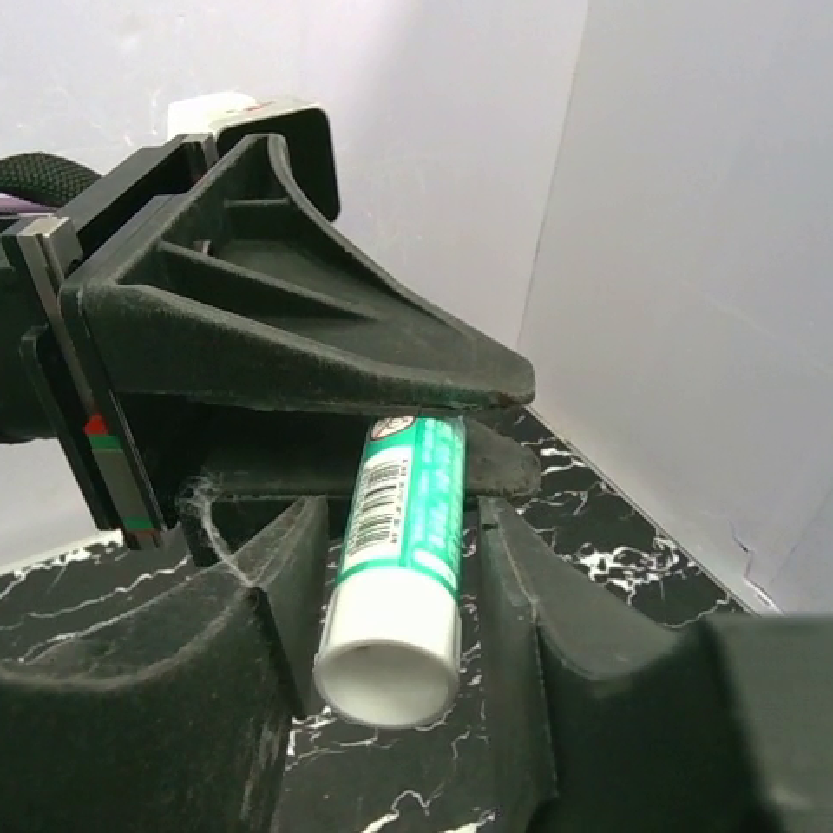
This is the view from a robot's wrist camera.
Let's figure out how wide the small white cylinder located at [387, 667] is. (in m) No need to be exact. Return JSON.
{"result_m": 0.02}
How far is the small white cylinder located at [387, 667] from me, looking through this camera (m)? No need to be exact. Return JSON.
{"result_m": 0.10}
